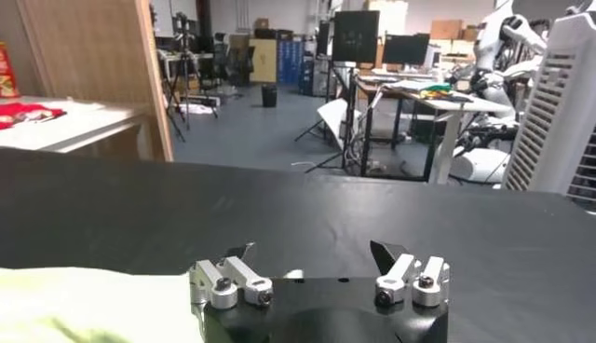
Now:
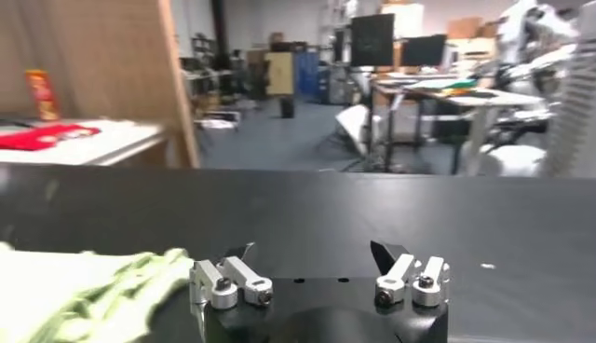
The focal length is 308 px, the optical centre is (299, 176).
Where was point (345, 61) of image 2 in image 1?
[329, 54]
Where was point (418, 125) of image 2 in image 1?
[397, 122]
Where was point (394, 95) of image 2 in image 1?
[374, 93]
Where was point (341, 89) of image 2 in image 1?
[324, 81]
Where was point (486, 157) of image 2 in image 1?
[458, 159]
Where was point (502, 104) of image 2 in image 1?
[475, 110]
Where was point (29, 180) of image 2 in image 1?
out of view
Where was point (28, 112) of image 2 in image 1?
out of view
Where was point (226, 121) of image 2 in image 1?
[206, 107]
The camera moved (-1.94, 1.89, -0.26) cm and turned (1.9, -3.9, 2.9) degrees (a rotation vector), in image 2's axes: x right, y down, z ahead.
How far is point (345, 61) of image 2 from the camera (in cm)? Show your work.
In image 1: (329, 54)
Lens distortion: small
With the camera's turn undone = (329, 54) rotated by (-1.9, 3.9, -2.9) degrees = (344, 63)
Disparity in y = 63 - 61 = 2 px, too small to triangulate
Depth ≈ 290.9 cm
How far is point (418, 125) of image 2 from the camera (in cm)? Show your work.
In image 1: (397, 122)
Lens distortion: small
With the camera's turn undone = (397, 122) rotated by (-1.9, 3.9, -2.9) degrees = (417, 126)
Disparity in x = 417 - 418 = -1 px, too small to triangulate
Depth ≈ 330.6 cm
